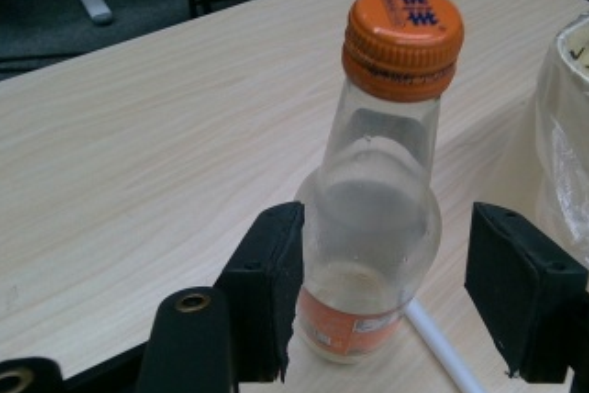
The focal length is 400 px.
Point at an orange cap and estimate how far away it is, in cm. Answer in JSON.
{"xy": [404, 30], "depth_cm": 8.6}
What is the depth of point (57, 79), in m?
0.360
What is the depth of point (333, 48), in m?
0.422
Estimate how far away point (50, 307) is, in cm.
24.8
